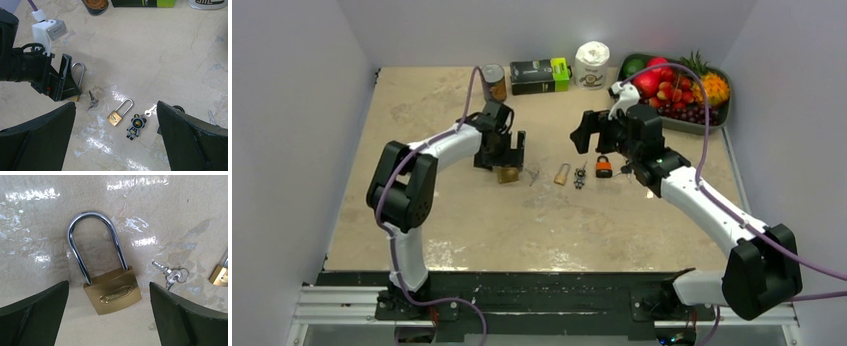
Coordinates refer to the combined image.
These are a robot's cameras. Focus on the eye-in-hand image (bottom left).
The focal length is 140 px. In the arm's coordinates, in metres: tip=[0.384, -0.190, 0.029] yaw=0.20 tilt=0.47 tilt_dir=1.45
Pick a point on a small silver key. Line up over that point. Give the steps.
Small silver key: at (166, 270)
Going straight down, the gripper lands at: (108, 284)
Gap right in the picture ≈ 0.072 m
Gap up in the picture ≈ 0.006 m
Picture right, in the arm's axes = (cos(yaw), sin(yaw)) = (cos(0.20), sin(0.20)) = (0.980, 0.199)
Picture up, in the arm's axes = (-sin(yaw), cos(yaw)) = (-0.199, 0.980)
Move = gap right · picture right + gap up · picture up = 0.072 · (0.980, 0.199) + 0.006 · (-0.199, 0.980) = (0.069, 0.020) m
Goal = tip + move = (0.384, -0.190) + (0.069, 0.020) = (0.453, -0.170) m
Length of the move = √(0.069² + 0.020²) = 0.072 m
Lined up already (within 0.02 m)? 0.072 ≥ 0.02, so no
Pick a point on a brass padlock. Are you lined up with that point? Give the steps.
Brass padlock: at (113, 294)
Going straight down, the gripper lands at: (108, 284)
Gap right in the picture ≈ 0.005 m
Gap up in the picture ≈ -0.012 m
Picture right, in the arm's axes = (cos(yaw), sin(yaw)) = (cos(0.20), sin(0.20)) = (0.980, 0.199)
Picture up, in the arm's axes = (-sin(yaw), cos(yaw)) = (-0.199, 0.980)
Move = gap right · picture right + gap up · picture up = 0.005 · (0.980, 0.199) + (-0.012) · (-0.199, 0.980) = (0.007, -0.011) m
Goal = tip + move = (0.384, -0.190) + (0.007, -0.011) = (0.391, -0.201) m
Length of the move = √(0.007² + (-0.011)²) = 0.013 m
Lined up (within 0.02 m)? 0.013 < 0.02, so yes
